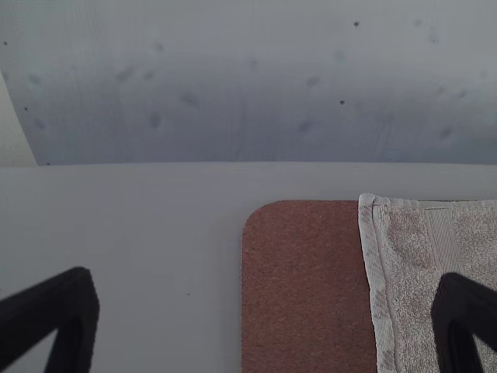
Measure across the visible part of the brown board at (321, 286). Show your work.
Physical span ~ 9.4 cm
Edge pixels: (241, 286), (367, 286)
Apparent span = 367 - 241 = 126 px
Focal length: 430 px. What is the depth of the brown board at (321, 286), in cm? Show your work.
Distance from the camera = focal length * physical span / apparent span = 430 * 9.4 / 126 = 32.1 cm
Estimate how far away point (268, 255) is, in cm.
32.3
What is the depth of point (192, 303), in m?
0.297
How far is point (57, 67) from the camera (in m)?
0.590
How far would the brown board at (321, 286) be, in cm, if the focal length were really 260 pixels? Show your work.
Distance from the camera = focal length * physical span / apparent span = 260 * 9.4 / 126 = 19.4 cm
